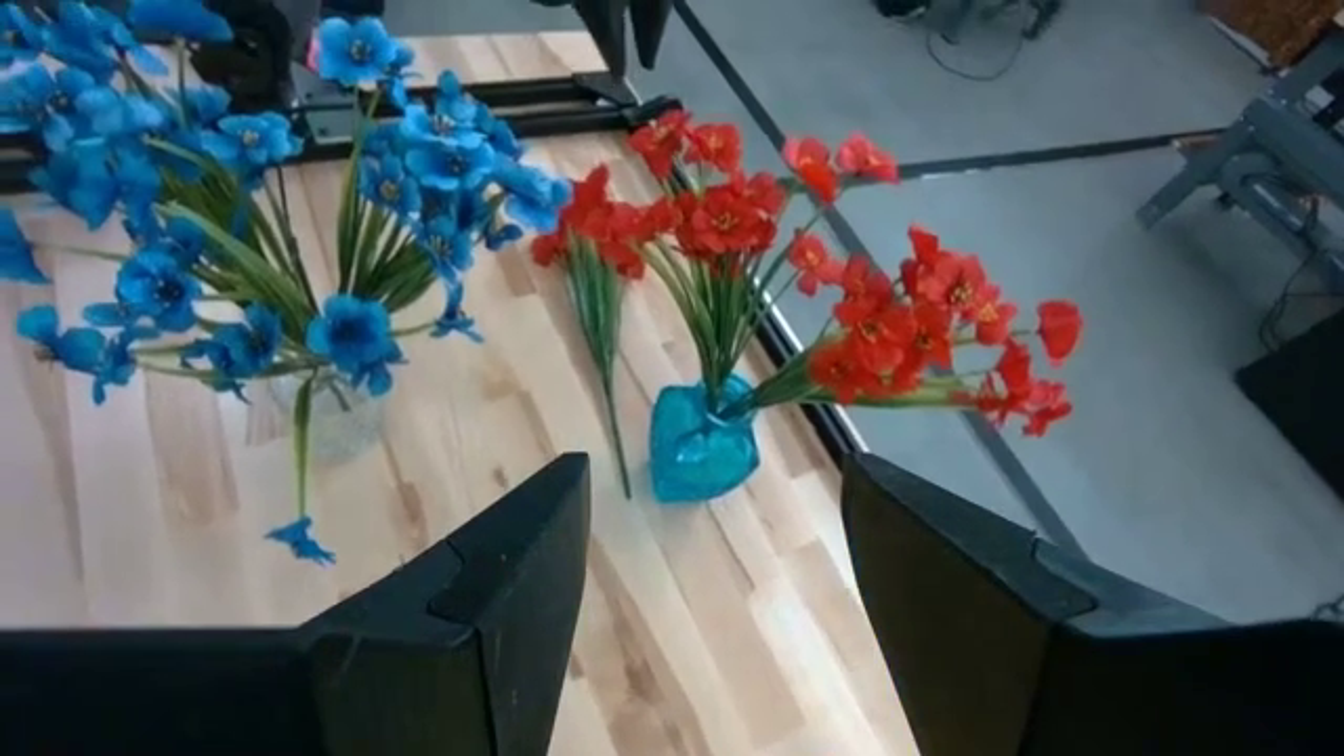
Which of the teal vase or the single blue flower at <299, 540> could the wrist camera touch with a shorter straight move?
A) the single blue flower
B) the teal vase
A
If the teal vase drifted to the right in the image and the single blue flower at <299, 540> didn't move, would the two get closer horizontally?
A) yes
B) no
B
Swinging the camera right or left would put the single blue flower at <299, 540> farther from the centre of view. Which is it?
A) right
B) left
A
